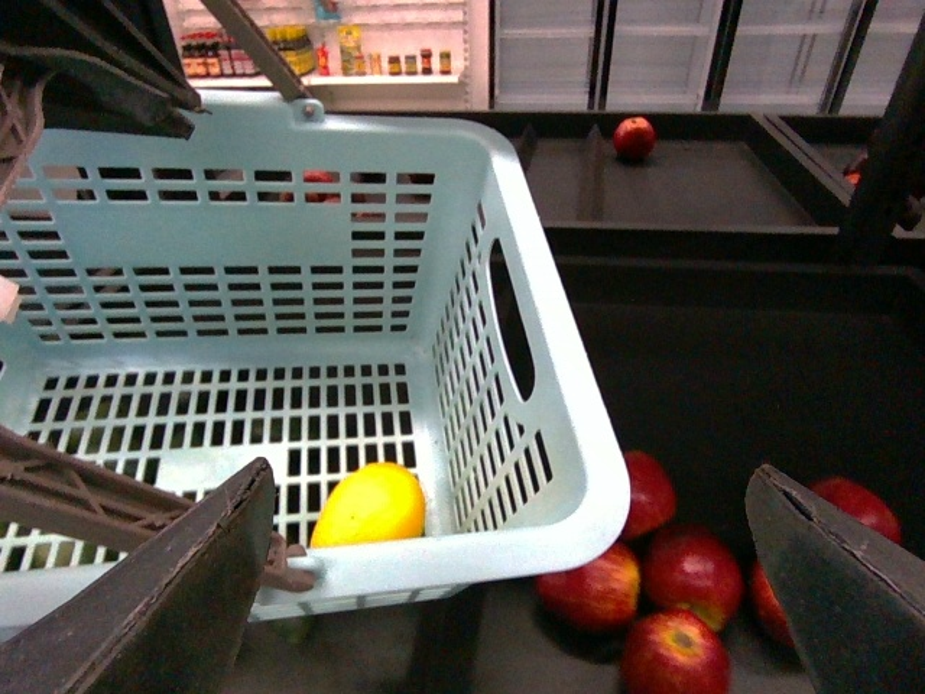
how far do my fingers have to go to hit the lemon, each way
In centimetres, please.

5.9 left / 17.7 down / 17.5 forward

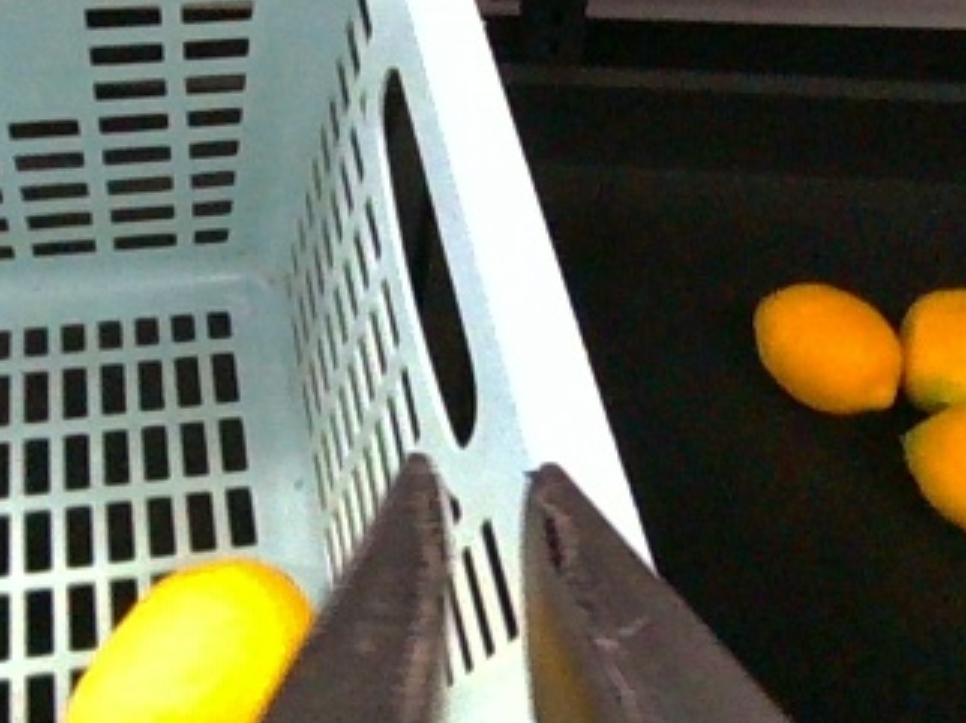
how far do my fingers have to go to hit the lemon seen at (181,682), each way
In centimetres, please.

6.2 left / 19.8 down / 14.3 forward

